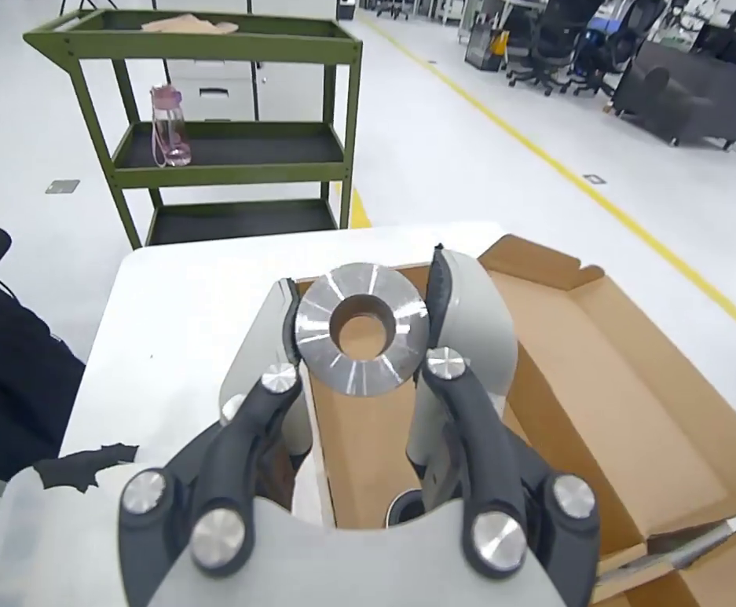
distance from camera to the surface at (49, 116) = 2099mm
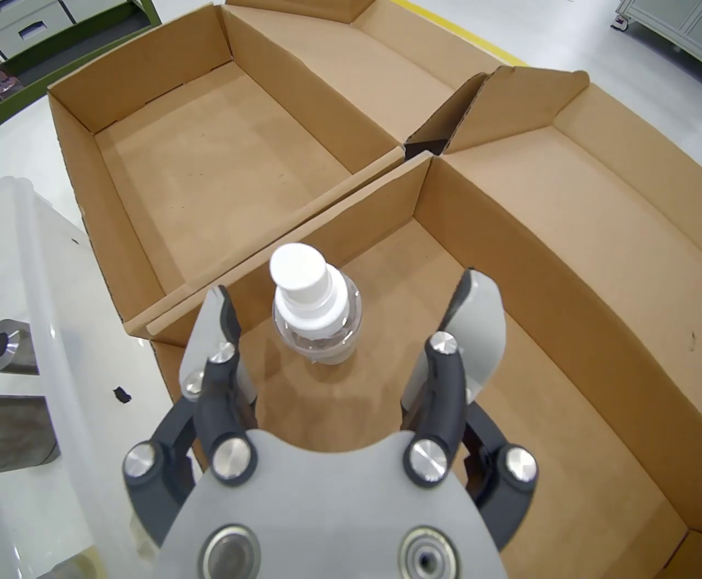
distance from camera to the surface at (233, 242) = 235mm
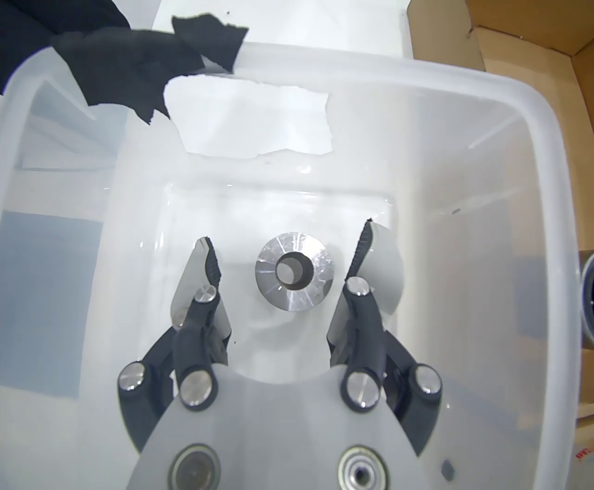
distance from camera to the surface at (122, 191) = 152mm
